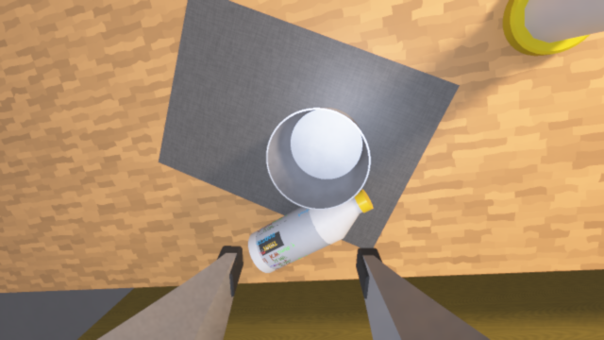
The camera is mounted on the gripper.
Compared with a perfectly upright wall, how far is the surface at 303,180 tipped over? 4 degrees
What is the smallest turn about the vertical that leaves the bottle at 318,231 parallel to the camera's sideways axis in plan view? 33 degrees
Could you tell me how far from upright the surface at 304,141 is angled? 90 degrees
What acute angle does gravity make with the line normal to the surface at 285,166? 86 degrees
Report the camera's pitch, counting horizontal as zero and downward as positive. 70 degrees
